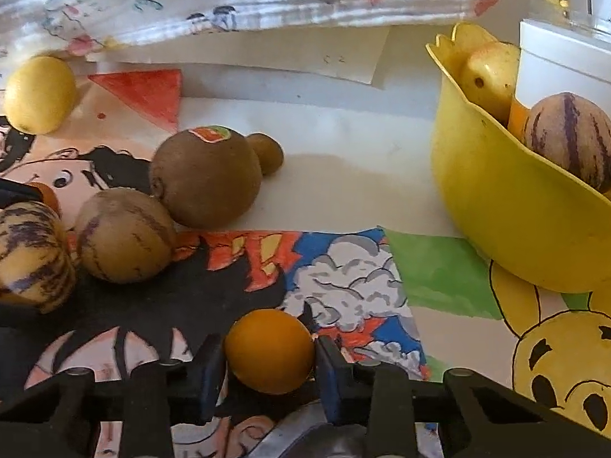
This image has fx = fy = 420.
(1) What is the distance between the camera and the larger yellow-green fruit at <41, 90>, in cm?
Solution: 24.5 centimetres or so.
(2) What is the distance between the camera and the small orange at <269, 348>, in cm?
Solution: 13.9 centimetres or so.
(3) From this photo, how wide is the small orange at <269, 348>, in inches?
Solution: I'd put it at 1.2 inches.
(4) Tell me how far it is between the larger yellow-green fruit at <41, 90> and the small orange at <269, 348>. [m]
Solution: They're about 0.237 metres apart.
